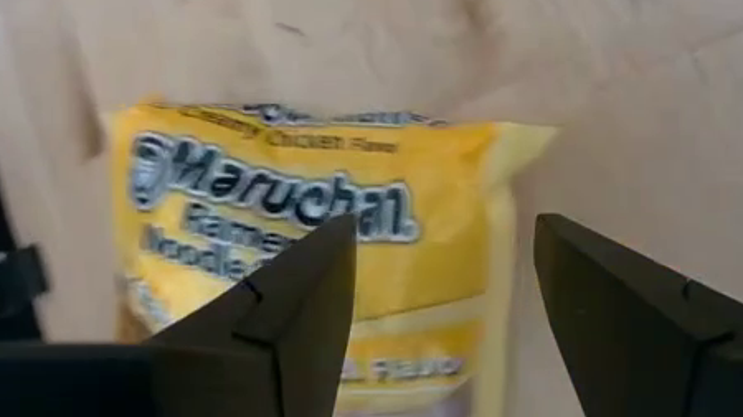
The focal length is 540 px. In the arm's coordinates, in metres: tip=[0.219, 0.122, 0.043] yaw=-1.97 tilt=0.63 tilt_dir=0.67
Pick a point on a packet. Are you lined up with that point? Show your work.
Packet: pixel (236, 173)
Spot straight below the gripper: (456, 228)
Gap right in the picture ≈ -0.059 m
Gap up in the picture ≈ 0.008 m
Picture right, in the arm's axes = (cos(yaw), sin(yaw)) = (cos(-1.97), sin(-1.97)) = (-0.389, -0.921)
Picture up, in the arm's axes = (-sin(yaw), cos(yaw)) = (0.921, -0.389)
Move = gap right × picture right + gap up × picture up = -0.059 × (-0.389, -0.921) + 0.008 × (0.921, -0.389) = (0.030, 0.051) m
Goal = tip + move = (0.219, 0.122) + (0.030, 0.051) = (0.249, 0.173) m
Distance to move = √(0.030² + 0.051²) = 0.059 m
Lined up (within 0.02 m)? 0.059 ≥ 0.02, so no
